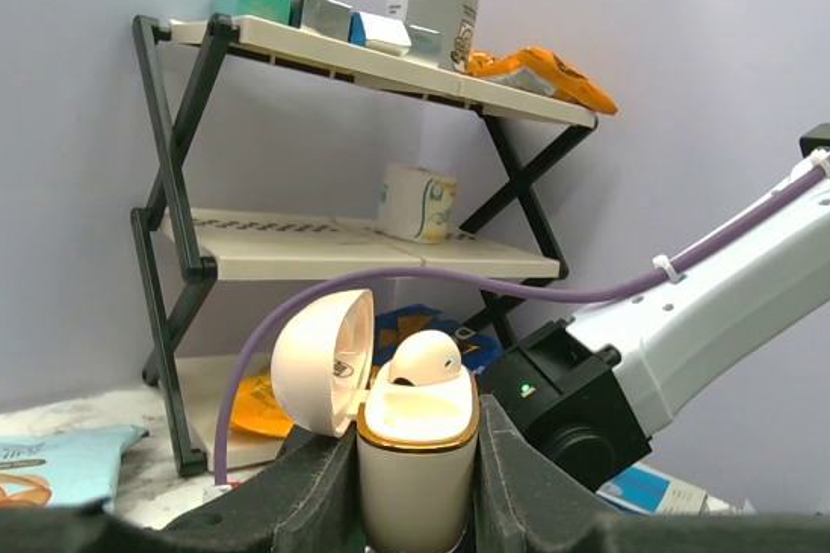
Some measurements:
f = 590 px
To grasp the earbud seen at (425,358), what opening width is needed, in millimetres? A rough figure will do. 15
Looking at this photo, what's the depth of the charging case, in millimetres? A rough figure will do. 104
